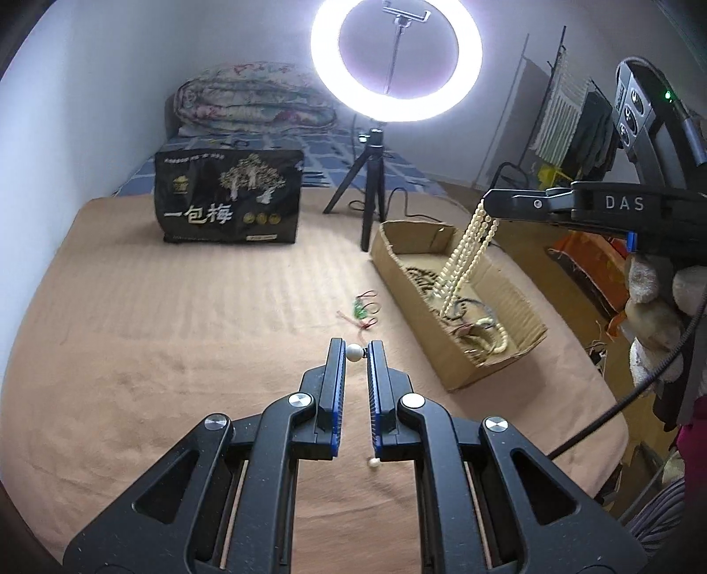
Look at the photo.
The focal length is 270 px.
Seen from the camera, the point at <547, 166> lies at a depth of 1658 mm.
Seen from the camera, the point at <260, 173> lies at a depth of 352 mm.
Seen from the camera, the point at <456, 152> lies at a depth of 1839 mm.
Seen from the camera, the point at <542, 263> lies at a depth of 1362 mm.
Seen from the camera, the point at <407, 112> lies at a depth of 361 mm.
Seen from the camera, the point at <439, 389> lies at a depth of 280 mm.
